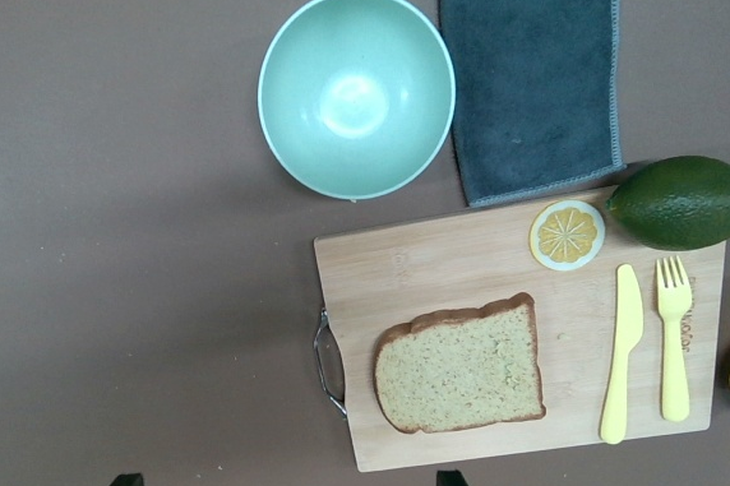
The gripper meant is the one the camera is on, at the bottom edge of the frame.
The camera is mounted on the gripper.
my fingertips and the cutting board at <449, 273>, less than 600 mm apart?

yes

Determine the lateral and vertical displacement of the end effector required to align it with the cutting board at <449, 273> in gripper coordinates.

right: 119 mm, up: 52 mm

